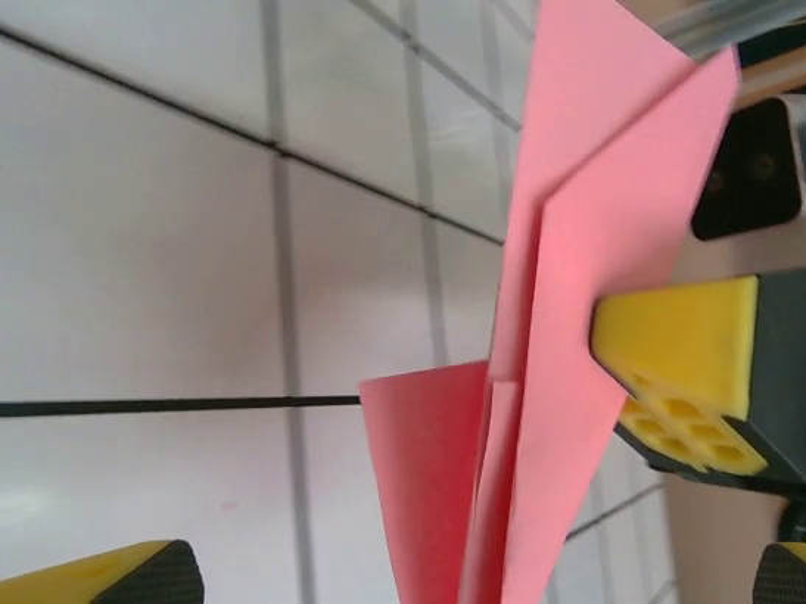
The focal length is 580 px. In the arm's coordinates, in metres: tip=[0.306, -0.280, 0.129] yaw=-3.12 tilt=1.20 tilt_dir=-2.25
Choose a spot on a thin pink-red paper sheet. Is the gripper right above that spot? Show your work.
Thin pink-red paper sheet: at (486, 448)
Going straight down, the gripper lands at: (89, 563)
Gap right in the image ≈ 0.023 m
Gap up in the image ≈ 0.025 m
Image right, in the arm's axes = (cos(yaw), sin(yaw)) = (cos(-3.12), sin(-3.12)) = (-1.000, -0.022)
Image up, in the arm's axes = (-sin(yaw), cos(yaw)) = (0.022, -1.000)
Move = gap right × image right + gap up × image up = 0.023 × (-1.000, -0.022) + 0.025 × (0.022, -1.000) = (-0.022, -0.026) m
Goal = tip + move = (0.306, -0.280) + (-0.022, -0.026) = (0.284, -0.306) m
Distance to move = √((-0.022)² + (-0.026)²) = 0.034 m
Lined up (within 0.02 m)? 0.034 ≥ 0.02, so no
